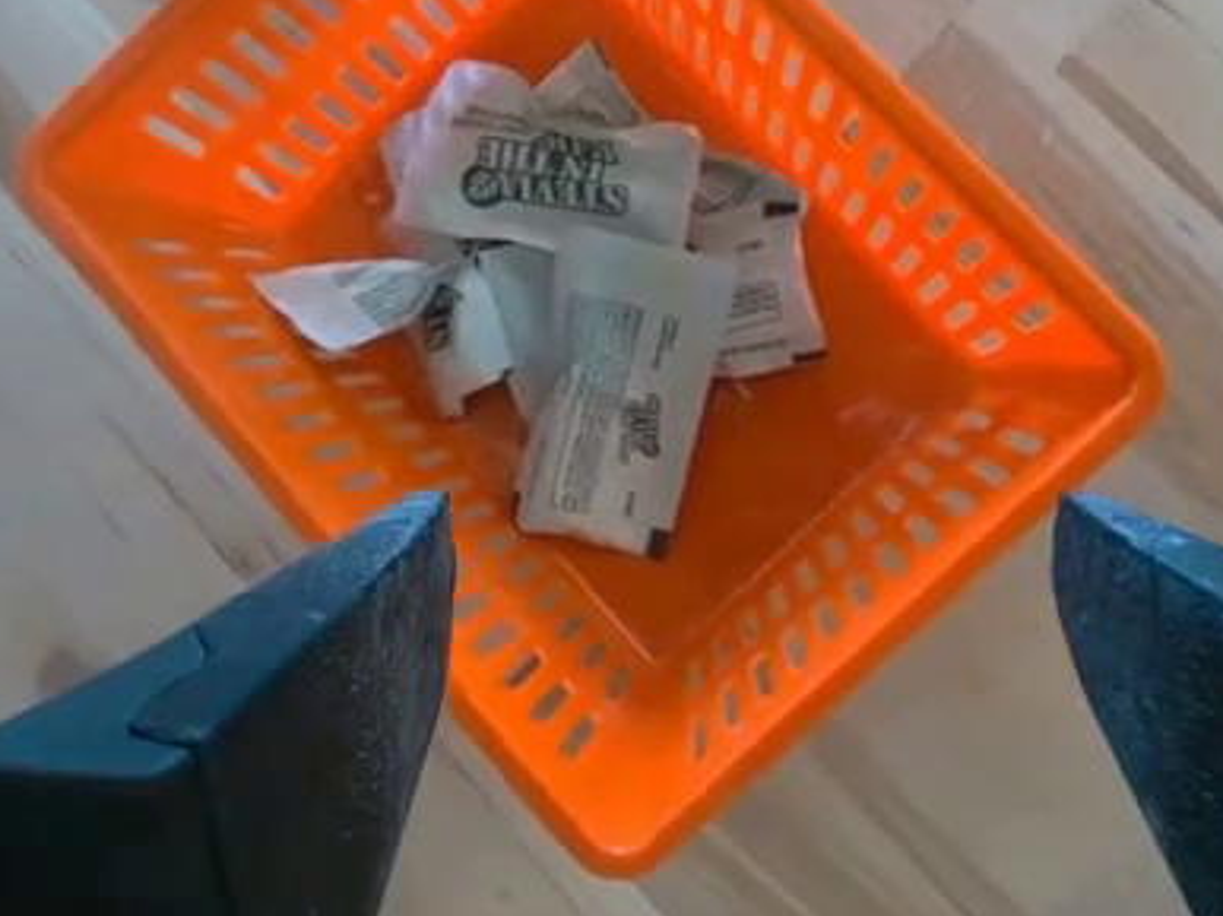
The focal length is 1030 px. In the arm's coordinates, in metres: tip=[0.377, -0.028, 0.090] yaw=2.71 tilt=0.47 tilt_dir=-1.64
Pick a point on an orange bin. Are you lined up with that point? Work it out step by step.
Orange bin: at (590, 353)
Spot straight below the gripper: (812, 489)
Gap right in the image ≈ -0.041 m
Gap up in the image ≈ 0.026 m
Image right, in the arm's axes = (cos(yaw), sin(yaw)) = (cos(2.71), sin(2.71)) = (-0.908, 0.418)
Image up, in the arm's axes = (-sin(yaw), cos(yaw)) = (-0.418, -0.908)
Move = gap right × image right + gap up × image up = -0.041 × (-0.908, 0.418) + 0.026 × (-0.418, -0.908) = (0.026, -0.041) m
Target = tip + move = (0.377, -0.028) + (0.026, -0.041) = (0.403, -0.069) m
Length of the move = √(0.026² + (-0.041)²) = 0.049 m
Lined up (within 0.02 m)? 0.049 ≥ 0.02, so no
